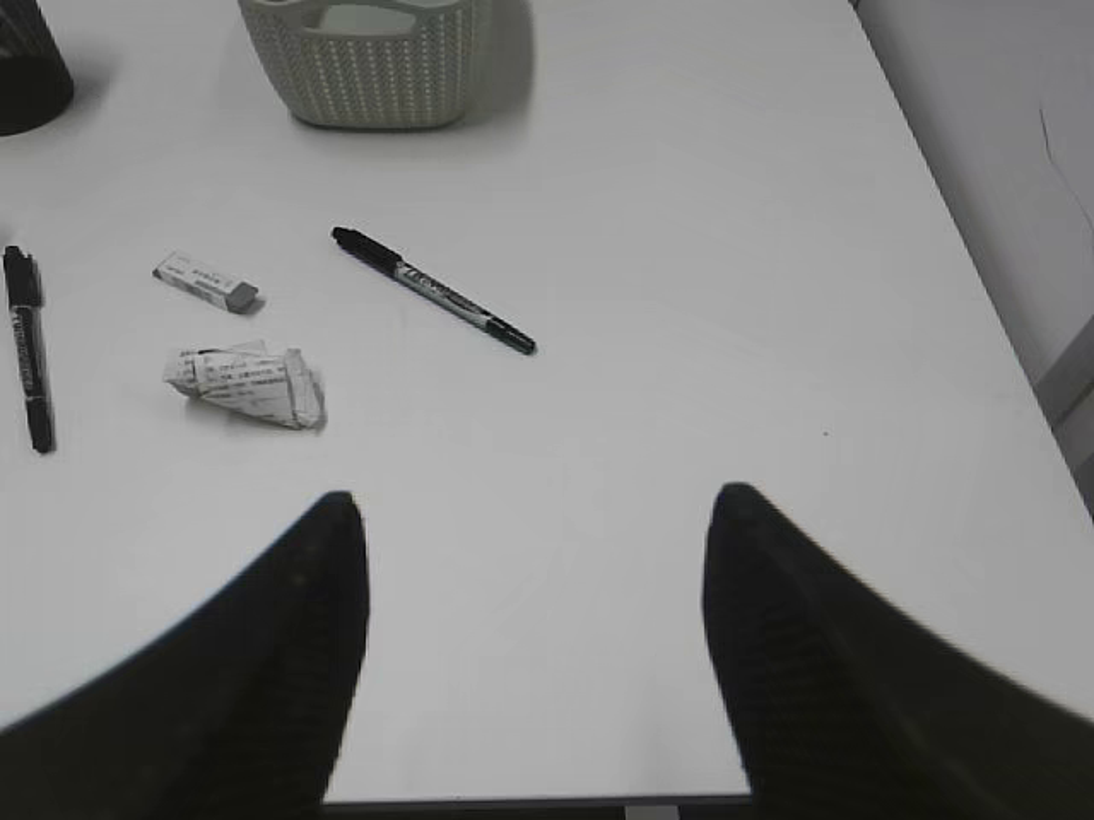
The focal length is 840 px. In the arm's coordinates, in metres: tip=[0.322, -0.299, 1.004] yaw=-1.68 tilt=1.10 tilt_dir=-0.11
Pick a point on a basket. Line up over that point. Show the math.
Basket: at (351, 64)
Going straight down, the gripper lands: below the picture
Gap right in the picture ≈ -0.102 m
Gap up in the picture ≈ 0.393 m
Picture right, in the arm's axes = (cos(yaw), sin(yaw)) = (cos(-1.68), sin(-1.68)) = (-0.109, -0.994)
Picture up, in the arm's axes = (-sin(yaw), cos(yaw)) = (0.994, -0.109)
Move = gap right · picture right + gap up · picture up = -0.102 · (-0.109, -0.994) + 0.393 · (0.994, -0.109) = (0.402, 0.059) m
New position = tip + move = (0.322, -0.299) + (0.402, 0.059) = (0.724, -0.240) m
Distance to move = √(0.402² + 0.059²) = 0.406 m
Lined up before moving (within 0.02 m)? 0.406 ≥ 0.02, so no
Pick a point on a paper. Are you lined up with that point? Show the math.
Paper: at (264, 385)
Going straight down, the gripper lands: below the picture
Gap right in the picture ≈ -0.124 m
Gap up in the picture ≈ 0.186 m
Picture right, in the arm's axes = (cos(yaw), sin(yaw)) = (cos(-1.68), sin(-1.68)) = (-0.109, -0.994)
Picture up, in the arm's axes = (-sin(yaw), cos(yaw)) = (0.994, -0.109)
Move = gap right · picture right + gap up · picture up = -0.124 · (-0.109, -0.994) + 0.186 · (0.994, -0.109) = (0.198, 0.103) m
New position = tip + move = (0.322, -0.299) + (0.198, 0.103) = (0.520, -0.196) m
Distance to move = √(0.198² + 0.103²) = 0.223 m
Lined up (within 0.02 m)? 0.223 ≥ 0.02, so no
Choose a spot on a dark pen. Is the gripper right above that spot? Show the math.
Dark pen: at (354, 243)
Going straight down, the gripper lands: below the picture
Gap right in the picture ≈ -0.099 m
Gap up in the picture ≈ 0.300 m
Picture right, in the arm's axes = (cos(yaw), sin(yaw)) = (cos(-1.68), sin(-1.68)) = (-0.109, -0.994)
Picture up, in the arm's axes = (-sin(yaw), cos(yaw)) = (0.994, -0.109)
Move = gap right · picture right + gap up · picture up = -0.099 · (-0.109, -0.994) + 0.300 · (0.994, -0.109) = (0.309, 0.066) m
New position = tip + move = (0.322, -0.299) + (0.309, 0.066) = (0.631, -0.233) m
Distance to move = √(0.309² + 0.066²) = 0.316 m
Lined up (within 0.02 m)? 0.316 ≥ 0.02, so no
